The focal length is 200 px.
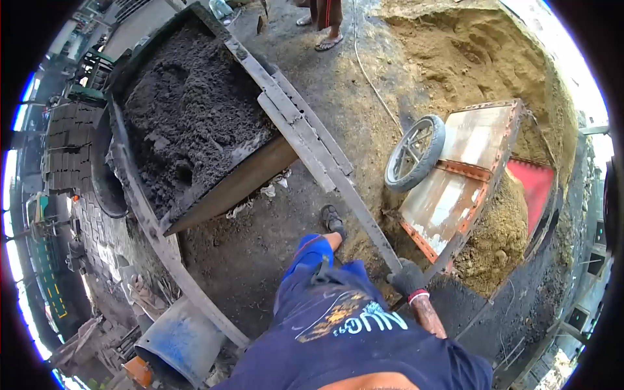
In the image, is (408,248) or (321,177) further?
(408,248)

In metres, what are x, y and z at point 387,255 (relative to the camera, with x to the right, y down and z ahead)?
(0.197, 0.128, 0.491)

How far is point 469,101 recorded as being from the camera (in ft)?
3.453

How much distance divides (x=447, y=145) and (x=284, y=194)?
103.9 cm

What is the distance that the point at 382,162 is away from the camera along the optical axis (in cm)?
128.2

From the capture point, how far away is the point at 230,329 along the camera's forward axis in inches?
19.72

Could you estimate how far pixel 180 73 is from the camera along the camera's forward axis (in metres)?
0.438

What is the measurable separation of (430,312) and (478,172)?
0.530 metres

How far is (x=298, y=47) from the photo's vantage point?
3.963 ft

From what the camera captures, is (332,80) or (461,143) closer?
(461,143)

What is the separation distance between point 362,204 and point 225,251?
1.210 m

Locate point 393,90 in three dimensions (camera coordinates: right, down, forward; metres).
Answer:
(0.610, -0.888, 1.245)

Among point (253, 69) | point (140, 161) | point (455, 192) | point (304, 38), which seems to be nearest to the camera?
point (253, 69)

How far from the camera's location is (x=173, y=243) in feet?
4.390

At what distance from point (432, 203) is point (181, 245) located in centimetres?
174.2

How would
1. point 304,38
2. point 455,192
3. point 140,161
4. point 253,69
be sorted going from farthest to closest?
point 304,38 → point 455,192 → point 140,161 → point 253,69

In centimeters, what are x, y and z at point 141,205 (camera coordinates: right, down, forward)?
(-54.0, -0.3, 45.8)

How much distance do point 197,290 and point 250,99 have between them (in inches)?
22.77

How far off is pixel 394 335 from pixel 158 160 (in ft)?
2.442

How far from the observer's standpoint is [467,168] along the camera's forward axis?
1.996 feet

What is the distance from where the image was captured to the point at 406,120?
127.3cm

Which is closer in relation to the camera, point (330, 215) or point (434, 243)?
point (434, 243)

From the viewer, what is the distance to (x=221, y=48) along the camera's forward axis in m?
0.413
